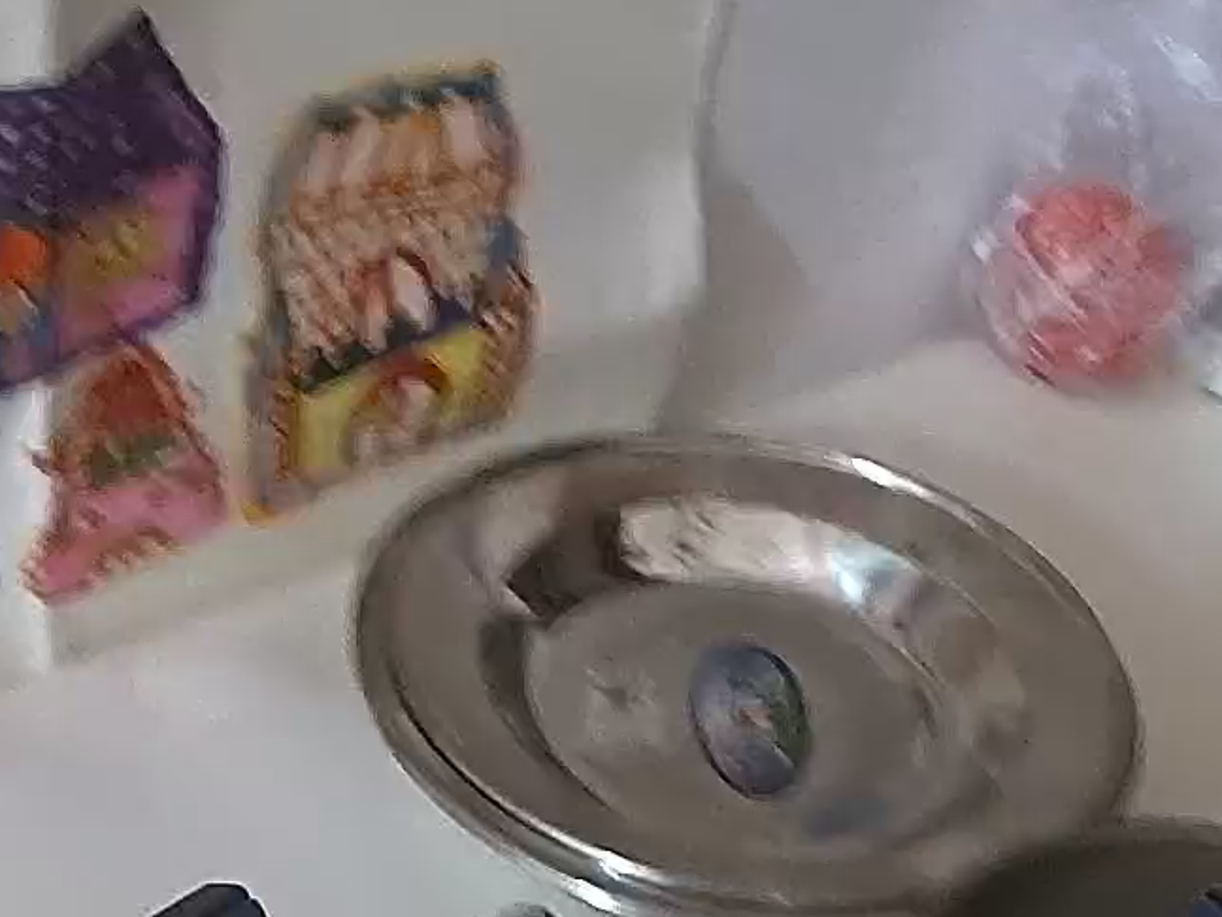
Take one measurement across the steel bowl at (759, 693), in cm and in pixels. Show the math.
Real size ~ 16.1 cm
Edge pixels: (355, 635), (1136, 747)
Apparent size = sqrt((1136 - 355)**2 + (747 - 635)**2) = 789 px
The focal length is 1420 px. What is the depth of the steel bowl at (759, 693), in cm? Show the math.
Distance = focal length * real size / apparent size = 1420 * 16.1 / 789 = 29.0 cm
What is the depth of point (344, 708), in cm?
30.0
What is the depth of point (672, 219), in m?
0.380
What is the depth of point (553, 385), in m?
0.368
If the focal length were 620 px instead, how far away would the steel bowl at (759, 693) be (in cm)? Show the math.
Distance = focal length * real size / apparent size = 620 * 16.1 / 789 = 12.7 cm
